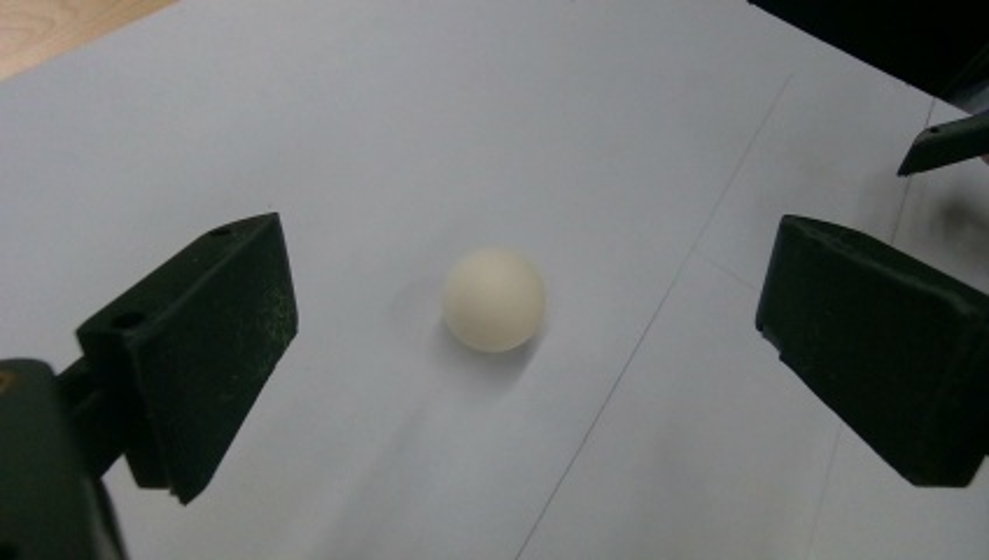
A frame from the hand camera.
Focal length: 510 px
**Question:** Would the white ball located at <493, 292> go between two walls 0.02 m apart?
1) No
2) Yes
**Answer:** 1)

**Question:** How far back from the lens is the white ball located at <493, 292>?
1) 0.178 m
2) 0.804 m
3) 0.378 m
4) 0.084 m
**Answer:** 1)

